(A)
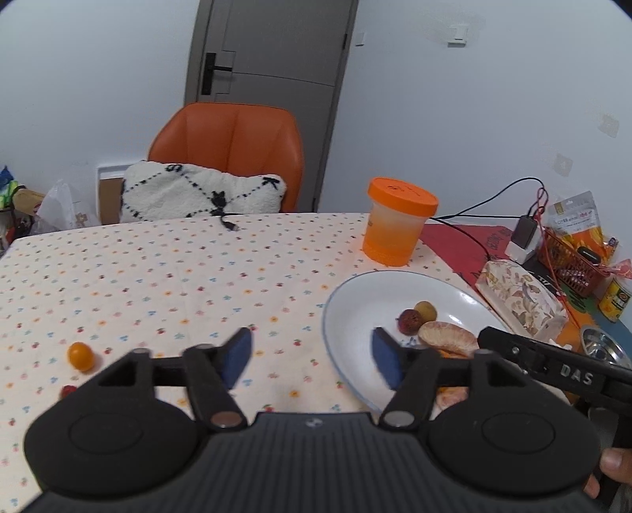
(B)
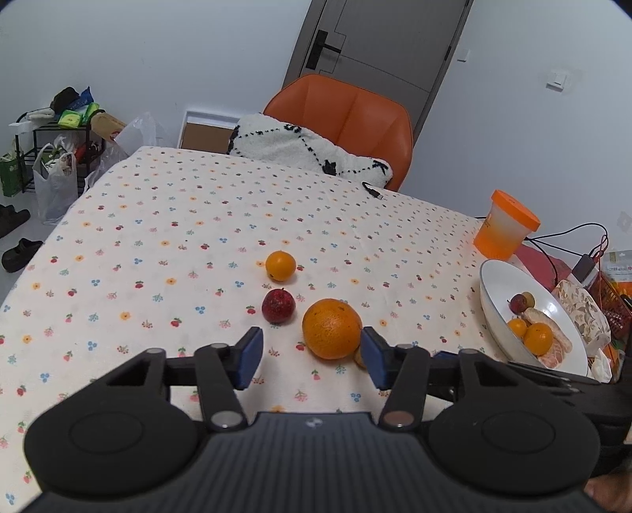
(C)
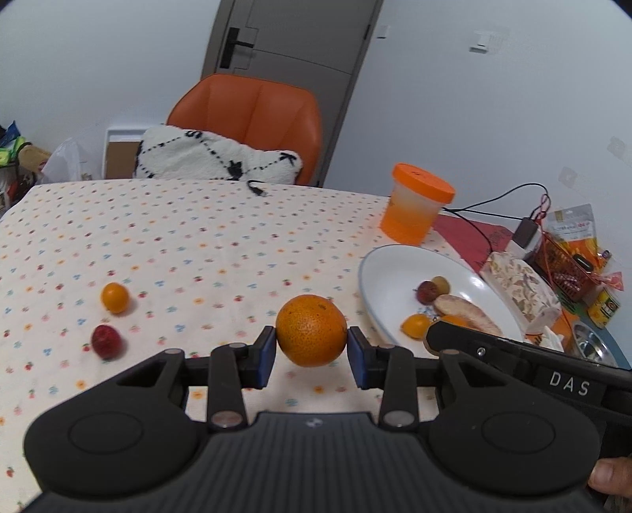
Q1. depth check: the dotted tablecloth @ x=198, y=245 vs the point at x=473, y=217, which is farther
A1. The point at x=473, y=217.

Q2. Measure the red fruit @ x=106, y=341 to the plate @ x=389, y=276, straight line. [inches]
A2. Roughly 11.3 inches.

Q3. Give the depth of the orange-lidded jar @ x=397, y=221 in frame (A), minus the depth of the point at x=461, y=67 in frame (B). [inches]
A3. -35.0 inches.

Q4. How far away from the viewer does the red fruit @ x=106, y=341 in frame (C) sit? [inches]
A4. Roughly 6.5 inches.

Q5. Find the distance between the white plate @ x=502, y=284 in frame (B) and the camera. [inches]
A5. Roughly 13.7 inches.

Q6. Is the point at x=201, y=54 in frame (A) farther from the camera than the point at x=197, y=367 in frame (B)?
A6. Yes.

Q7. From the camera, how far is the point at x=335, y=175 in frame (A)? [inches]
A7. Roughly 68.1 inches.

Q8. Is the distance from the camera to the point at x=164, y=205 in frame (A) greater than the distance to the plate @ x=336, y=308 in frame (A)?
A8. Yes.

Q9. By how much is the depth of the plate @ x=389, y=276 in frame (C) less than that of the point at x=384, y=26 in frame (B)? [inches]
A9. 34.6 inches.

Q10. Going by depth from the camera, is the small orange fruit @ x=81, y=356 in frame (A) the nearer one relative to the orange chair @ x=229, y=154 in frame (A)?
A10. Yes.

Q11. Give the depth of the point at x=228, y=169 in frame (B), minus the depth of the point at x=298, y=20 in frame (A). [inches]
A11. -32.4 inches.

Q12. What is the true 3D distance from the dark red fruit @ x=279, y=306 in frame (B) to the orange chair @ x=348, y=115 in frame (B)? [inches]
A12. Roughly 33.5 inches.

